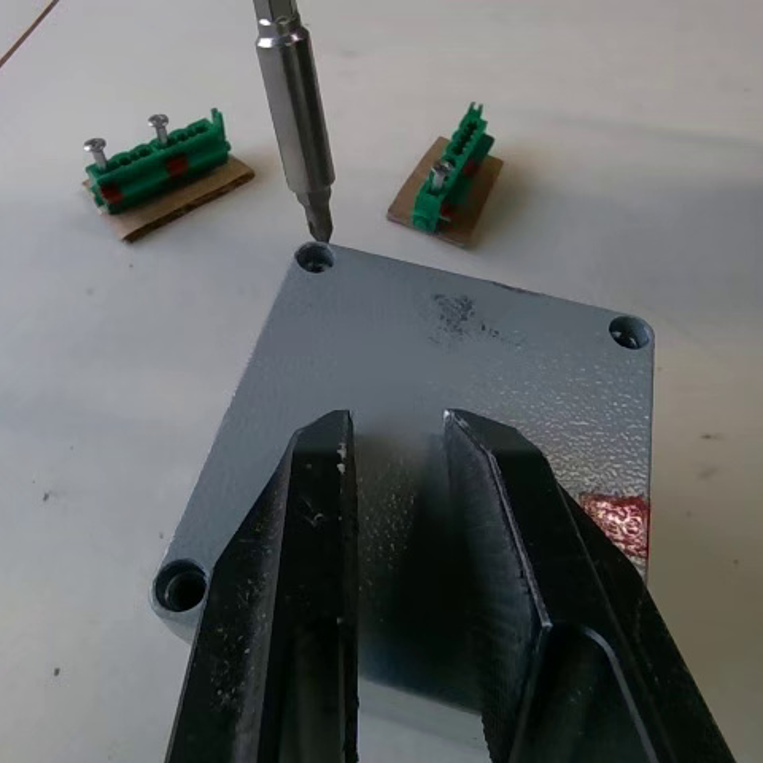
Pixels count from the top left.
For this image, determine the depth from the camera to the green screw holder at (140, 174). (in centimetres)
19.6 cm
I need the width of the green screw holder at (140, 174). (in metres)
0.015 m
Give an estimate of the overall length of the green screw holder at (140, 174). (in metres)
0.047 m
